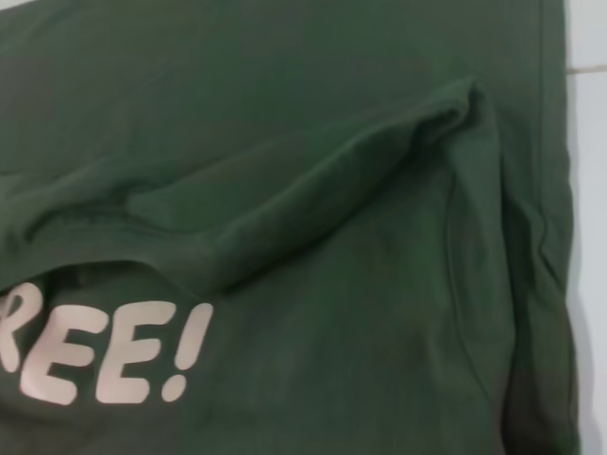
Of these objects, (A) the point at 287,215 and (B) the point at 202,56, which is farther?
(B) the point at 202,56

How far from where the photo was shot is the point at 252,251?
313 mm

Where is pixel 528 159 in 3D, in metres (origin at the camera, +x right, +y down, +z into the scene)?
(0.107, -0.032, 0.282)

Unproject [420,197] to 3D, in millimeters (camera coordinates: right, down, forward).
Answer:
(59, -15, 296)

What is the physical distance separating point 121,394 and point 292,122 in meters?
0.178

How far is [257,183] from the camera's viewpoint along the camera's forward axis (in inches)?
13.33

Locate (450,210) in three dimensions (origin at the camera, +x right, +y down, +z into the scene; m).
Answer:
(0.070, -0.008, 0.283)

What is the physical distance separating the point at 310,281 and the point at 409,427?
0.084m

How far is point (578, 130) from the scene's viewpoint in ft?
0.930

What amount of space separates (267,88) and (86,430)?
22.3 centimetres

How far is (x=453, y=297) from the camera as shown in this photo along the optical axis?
256 millimetres

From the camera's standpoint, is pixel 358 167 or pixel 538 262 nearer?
pixel 538 262

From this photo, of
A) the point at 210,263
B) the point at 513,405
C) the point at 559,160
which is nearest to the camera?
the point at 513,405

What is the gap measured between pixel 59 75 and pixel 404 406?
38.7cm

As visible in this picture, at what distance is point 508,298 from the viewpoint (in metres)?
0.250

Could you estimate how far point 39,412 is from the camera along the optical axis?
0.314 meters

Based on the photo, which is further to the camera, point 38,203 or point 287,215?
point 38,203

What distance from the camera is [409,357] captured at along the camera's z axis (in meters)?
0.253

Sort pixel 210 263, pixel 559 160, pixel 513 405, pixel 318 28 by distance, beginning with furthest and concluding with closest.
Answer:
1. pixel 318 28
2. pixel 210 263
3. pixel 559 160
4. pixel 513 405

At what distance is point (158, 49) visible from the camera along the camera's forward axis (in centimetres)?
45.0

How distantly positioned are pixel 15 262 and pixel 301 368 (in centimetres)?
21.7

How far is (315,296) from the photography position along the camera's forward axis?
0.286 m
